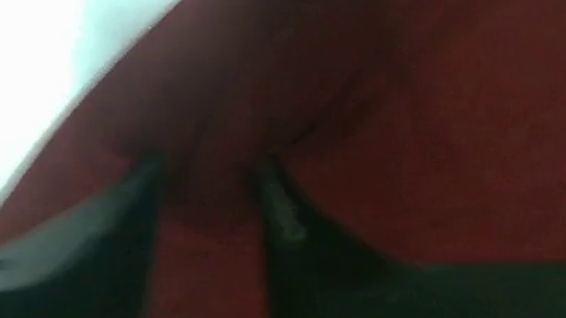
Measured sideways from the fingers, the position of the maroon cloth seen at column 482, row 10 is 6.3cm to the right.
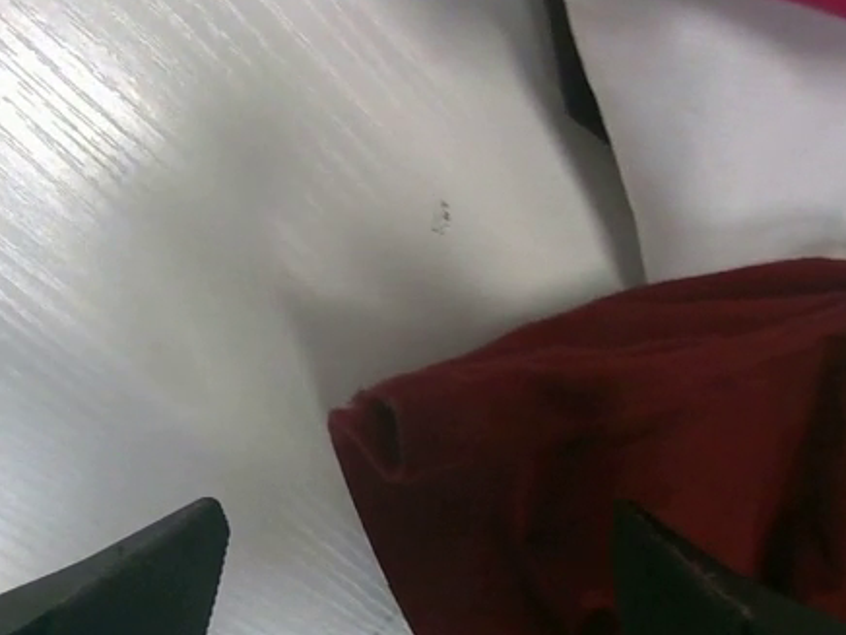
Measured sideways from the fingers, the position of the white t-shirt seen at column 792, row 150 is 7.1cm to the right.
